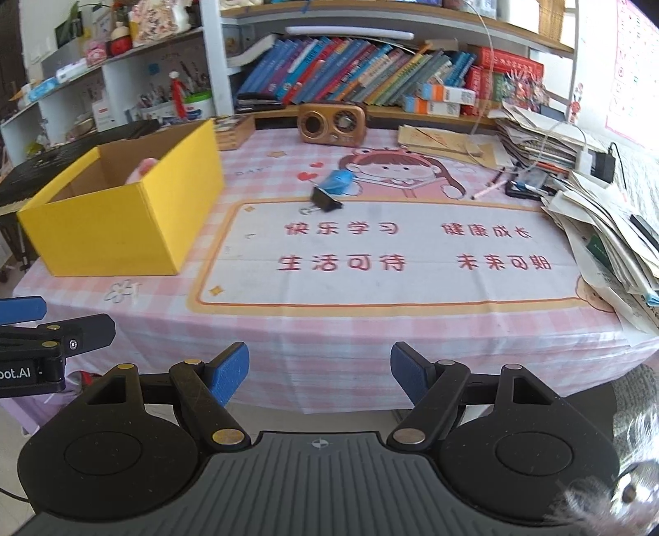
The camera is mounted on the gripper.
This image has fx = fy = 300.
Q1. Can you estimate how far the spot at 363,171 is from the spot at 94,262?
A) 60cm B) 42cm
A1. B)

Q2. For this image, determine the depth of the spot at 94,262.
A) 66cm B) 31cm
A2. B)

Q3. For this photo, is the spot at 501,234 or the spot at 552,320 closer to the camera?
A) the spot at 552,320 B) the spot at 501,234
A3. A)

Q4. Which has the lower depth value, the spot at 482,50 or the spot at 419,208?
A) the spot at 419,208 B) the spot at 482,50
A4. A)

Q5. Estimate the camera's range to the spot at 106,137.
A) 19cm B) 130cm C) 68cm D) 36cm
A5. C)

